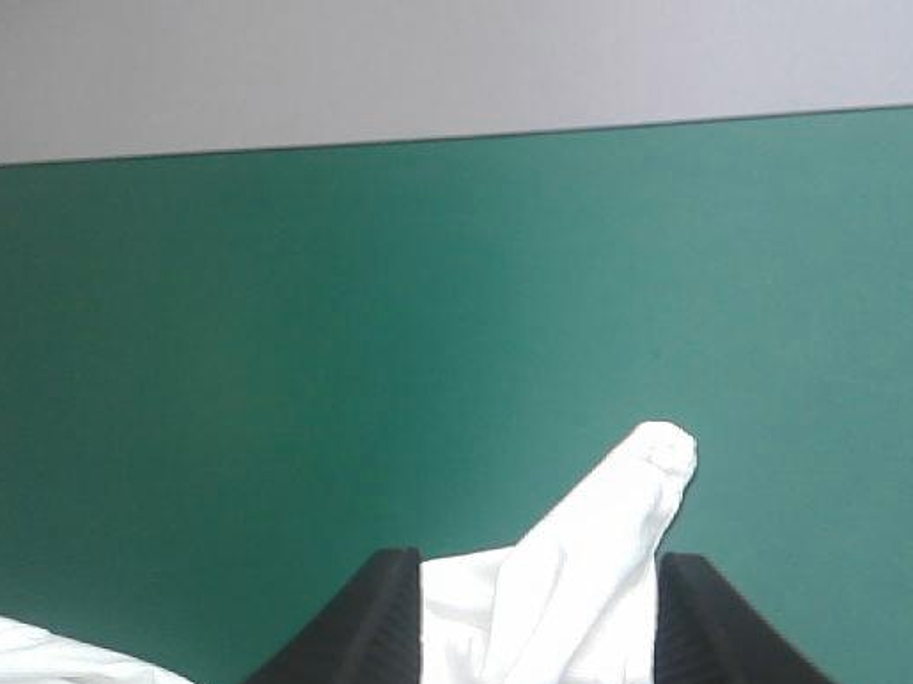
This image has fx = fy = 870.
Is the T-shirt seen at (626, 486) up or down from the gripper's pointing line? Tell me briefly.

The gripper should go down.

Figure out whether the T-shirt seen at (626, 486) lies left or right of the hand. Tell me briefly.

Right!

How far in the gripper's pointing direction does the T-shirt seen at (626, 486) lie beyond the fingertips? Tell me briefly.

Around 264 mm forward.

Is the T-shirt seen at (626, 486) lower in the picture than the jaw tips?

No.

